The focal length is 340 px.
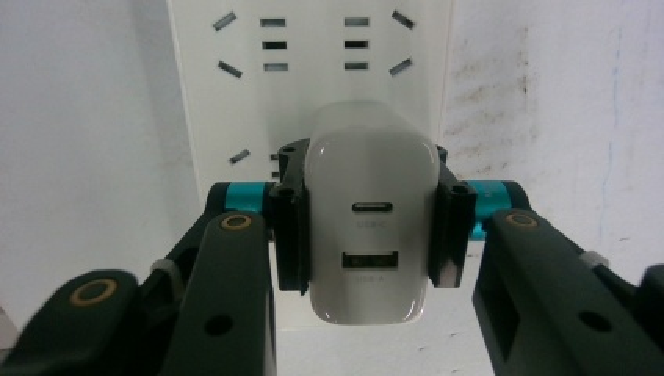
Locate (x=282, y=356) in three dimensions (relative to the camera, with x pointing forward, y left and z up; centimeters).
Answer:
(19.0, 2.7, -9.5)

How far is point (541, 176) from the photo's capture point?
0.157 m

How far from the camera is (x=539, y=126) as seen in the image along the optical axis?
5.82 inches

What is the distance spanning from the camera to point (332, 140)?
0.072 metres

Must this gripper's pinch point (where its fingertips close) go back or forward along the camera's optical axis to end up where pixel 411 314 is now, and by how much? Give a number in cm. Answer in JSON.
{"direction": "back", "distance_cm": 3.0}

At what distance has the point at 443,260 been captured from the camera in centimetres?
7.6

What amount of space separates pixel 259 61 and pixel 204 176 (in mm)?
43

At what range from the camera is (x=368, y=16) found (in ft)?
0.335

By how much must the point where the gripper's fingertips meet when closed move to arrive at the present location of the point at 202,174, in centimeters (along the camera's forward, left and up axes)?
(0.6, 5.4, 1.1)

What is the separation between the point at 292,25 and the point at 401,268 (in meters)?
0.077

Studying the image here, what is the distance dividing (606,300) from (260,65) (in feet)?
0.331

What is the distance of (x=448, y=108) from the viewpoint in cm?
14.3

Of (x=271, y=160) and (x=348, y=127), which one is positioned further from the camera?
(x=271, y=160)

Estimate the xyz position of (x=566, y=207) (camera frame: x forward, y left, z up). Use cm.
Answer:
(16.3, -11.3, -1.0)

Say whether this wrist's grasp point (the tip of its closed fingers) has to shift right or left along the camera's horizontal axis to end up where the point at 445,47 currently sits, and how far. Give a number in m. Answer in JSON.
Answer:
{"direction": "right", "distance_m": 0.027}

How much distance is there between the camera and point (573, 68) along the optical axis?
13.9cm

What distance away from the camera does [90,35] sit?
0.417 feet

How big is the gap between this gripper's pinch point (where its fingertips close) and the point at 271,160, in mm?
34

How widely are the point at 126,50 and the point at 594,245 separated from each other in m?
0.232

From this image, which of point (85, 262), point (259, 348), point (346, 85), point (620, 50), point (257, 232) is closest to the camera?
point (259, 348)

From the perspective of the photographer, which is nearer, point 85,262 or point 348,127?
point 348,127

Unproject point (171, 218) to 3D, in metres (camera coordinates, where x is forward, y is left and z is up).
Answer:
(0.156, 0.074, -0.014)

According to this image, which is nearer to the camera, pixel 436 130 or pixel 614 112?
pixel 436 130

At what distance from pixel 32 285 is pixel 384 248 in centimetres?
18.6

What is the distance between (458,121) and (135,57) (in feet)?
0.434

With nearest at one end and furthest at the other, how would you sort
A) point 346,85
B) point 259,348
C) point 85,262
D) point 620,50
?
point 259,348, point 346,85, point 620,50, point 85,262

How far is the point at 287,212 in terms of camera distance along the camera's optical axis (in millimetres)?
72
